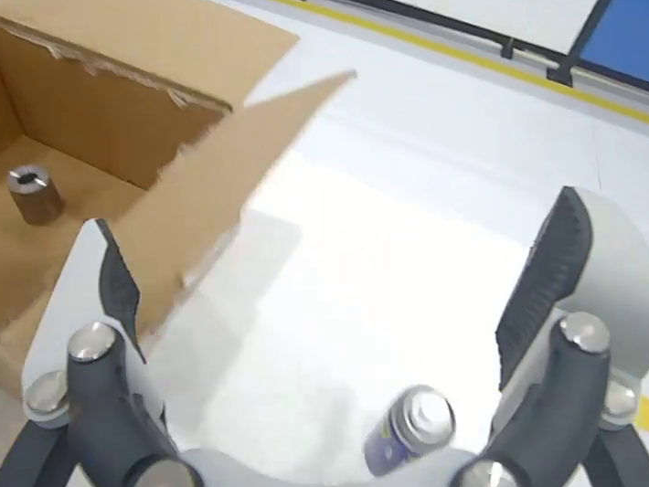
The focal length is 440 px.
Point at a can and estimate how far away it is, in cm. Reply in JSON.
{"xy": [411, 427], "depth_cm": 27.5}
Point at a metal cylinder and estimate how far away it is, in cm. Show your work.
Position in the image: (36, 193)
Opposite edges: (19, 166), (51, 222)
Span in the image = √((51 - 19)² + (222 - 166)²) = 64 px
Real span ≈ 6.1 cm
Distance = focal length · real span / span in the image = 440 · 6.1 / 64 = 41.9 cm
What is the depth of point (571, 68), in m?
2.21
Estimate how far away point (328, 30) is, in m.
2.14
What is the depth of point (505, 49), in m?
2.25
